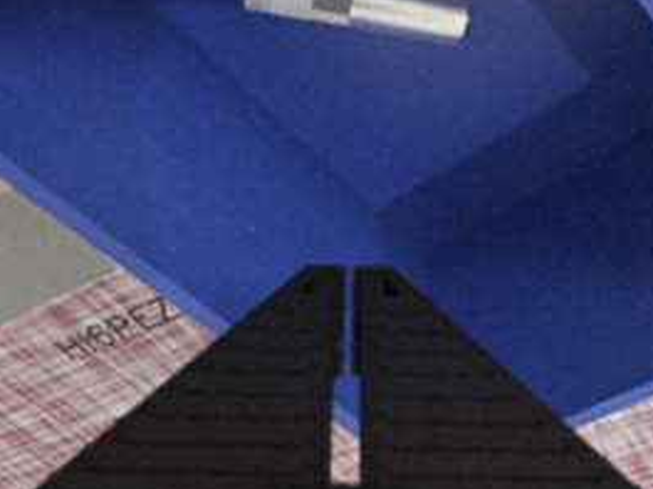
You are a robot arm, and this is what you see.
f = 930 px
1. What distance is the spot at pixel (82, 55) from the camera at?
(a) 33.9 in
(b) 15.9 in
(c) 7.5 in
c
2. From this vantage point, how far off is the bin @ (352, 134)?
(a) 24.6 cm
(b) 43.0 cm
a
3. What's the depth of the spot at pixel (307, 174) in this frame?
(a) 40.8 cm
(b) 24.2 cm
b
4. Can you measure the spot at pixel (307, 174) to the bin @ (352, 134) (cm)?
1.7 cm.
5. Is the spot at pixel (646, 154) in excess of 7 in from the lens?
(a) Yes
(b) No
a
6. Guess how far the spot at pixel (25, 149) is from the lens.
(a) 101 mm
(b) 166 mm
b
